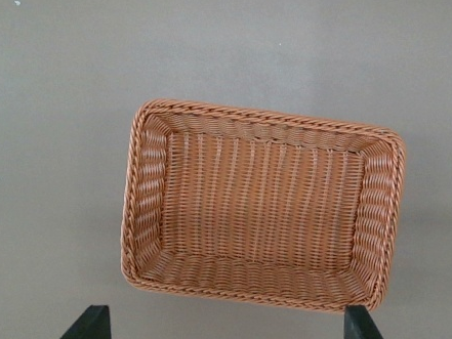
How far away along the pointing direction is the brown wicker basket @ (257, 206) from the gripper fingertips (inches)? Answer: about 15.4 in
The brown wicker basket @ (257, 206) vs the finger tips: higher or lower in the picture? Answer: higher
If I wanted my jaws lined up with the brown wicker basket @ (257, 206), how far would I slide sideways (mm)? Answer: 16 mm to the right
